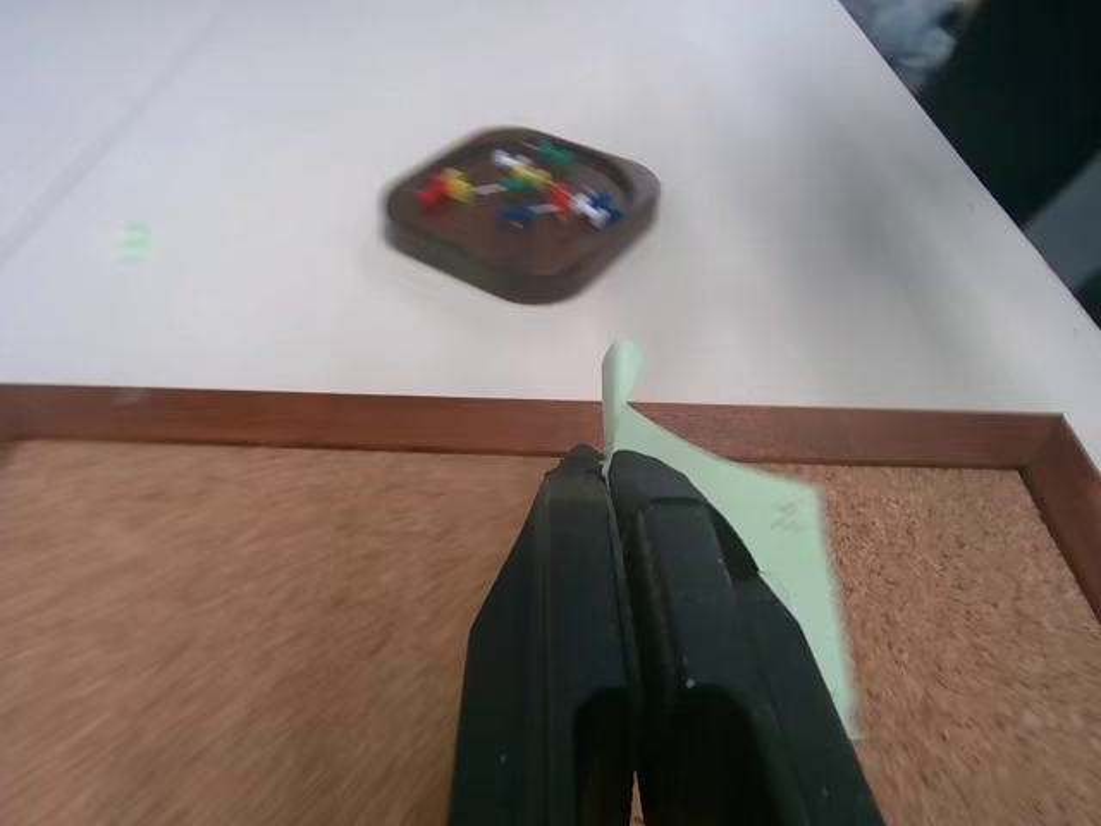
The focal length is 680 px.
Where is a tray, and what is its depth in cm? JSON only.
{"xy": [516, 277], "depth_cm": 23.2}
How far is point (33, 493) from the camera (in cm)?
16.6
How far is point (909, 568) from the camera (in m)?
0.154
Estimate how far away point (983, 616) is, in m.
0.146
